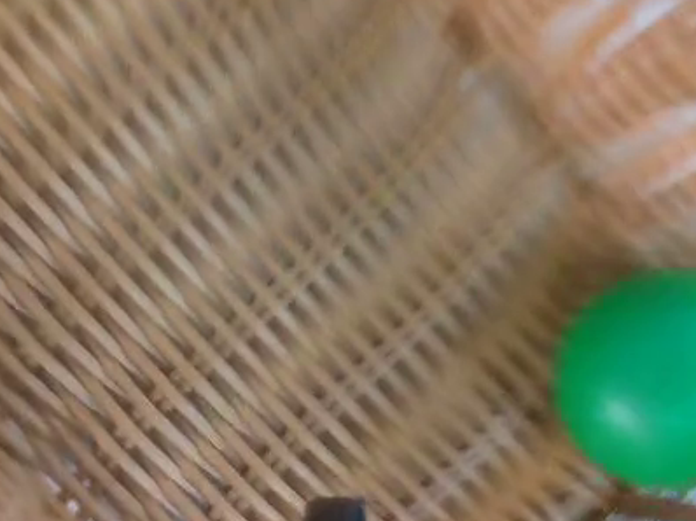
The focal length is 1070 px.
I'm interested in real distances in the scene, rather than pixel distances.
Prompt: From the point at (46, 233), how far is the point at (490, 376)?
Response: ~103 millimetres

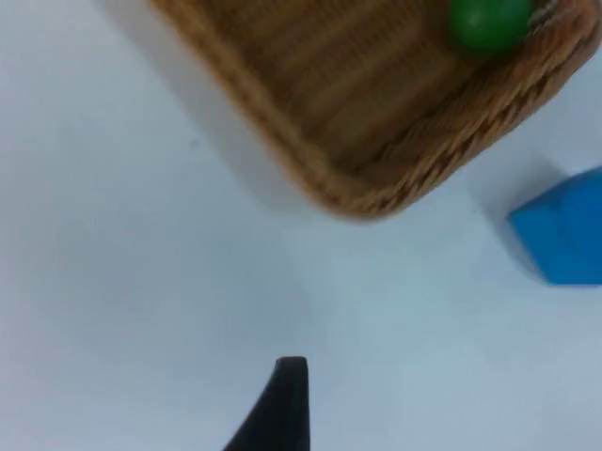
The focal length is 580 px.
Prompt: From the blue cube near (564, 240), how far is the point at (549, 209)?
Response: ~18 millimetres

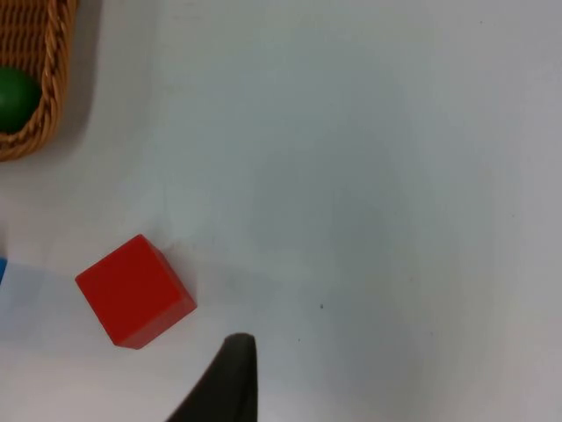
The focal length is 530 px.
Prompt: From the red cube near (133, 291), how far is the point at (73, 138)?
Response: ~153 millimetres

